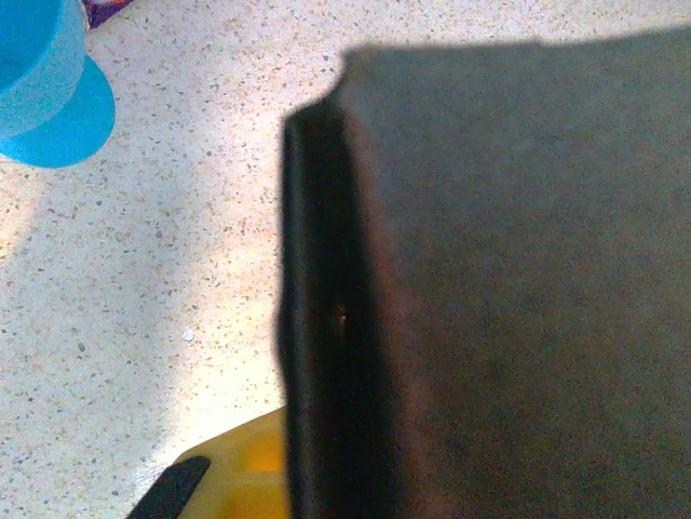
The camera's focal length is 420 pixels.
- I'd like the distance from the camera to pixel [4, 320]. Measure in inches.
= 9.7
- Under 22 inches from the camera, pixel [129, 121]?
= yes
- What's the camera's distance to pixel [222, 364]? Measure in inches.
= 11.9
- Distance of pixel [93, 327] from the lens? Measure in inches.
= 10.5
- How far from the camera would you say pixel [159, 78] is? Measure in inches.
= 10.3
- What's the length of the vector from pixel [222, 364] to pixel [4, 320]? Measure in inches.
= 5.2
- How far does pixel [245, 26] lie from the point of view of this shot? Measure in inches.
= 11.0
